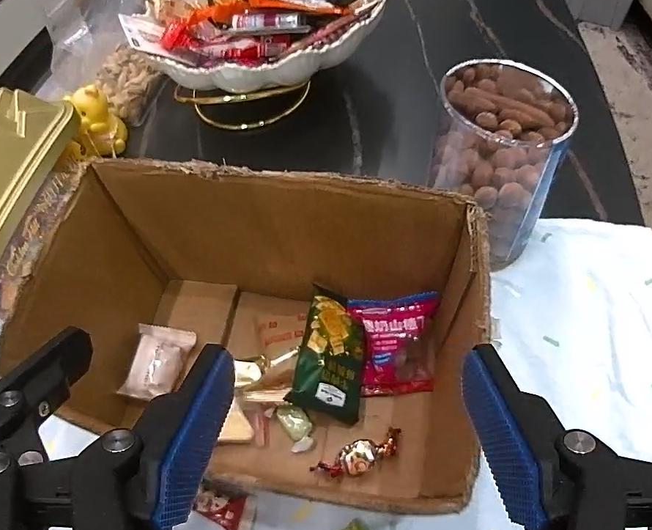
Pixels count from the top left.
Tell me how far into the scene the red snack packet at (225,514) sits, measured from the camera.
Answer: Roughly 26.4 centimeters.
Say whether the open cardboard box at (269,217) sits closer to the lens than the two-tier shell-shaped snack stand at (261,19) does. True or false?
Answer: true
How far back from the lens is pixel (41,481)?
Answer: Roughly 7.1 centimeters from the viewpoint.
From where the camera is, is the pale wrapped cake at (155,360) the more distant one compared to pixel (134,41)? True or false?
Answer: false
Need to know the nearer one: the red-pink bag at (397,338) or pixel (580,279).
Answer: Pretty sure it's the red-pink bag at (397,338).
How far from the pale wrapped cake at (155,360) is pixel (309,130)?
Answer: It's about 28.1 centimeters.
